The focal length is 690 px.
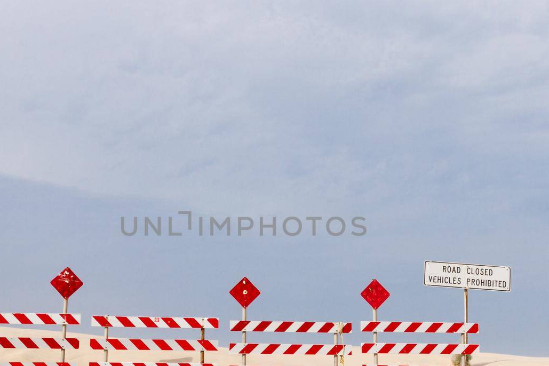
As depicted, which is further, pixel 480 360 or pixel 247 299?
pixel 480 360

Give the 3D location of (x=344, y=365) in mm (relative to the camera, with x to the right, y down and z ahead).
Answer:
(1564, 4058, 15118)

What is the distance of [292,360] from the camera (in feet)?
67.7

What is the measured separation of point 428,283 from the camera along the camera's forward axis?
17021mm

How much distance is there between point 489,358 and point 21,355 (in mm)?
14844

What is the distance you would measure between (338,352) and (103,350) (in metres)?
6.45

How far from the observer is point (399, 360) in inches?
842

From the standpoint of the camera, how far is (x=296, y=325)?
14.9 meters

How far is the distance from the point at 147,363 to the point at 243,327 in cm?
239

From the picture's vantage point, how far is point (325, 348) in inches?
581

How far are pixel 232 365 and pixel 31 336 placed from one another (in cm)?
458

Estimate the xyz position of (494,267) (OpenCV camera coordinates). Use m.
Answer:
(5.66, 2.18, 17.83)

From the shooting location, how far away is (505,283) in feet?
58.3

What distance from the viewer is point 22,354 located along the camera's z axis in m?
17.8

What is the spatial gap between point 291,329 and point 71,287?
512 cm

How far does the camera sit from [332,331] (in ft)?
49.0

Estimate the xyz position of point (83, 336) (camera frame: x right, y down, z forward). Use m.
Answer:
(-6.10, 4.90, 21.38)

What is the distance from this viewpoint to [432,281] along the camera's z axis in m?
17.1

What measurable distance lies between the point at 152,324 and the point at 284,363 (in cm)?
633
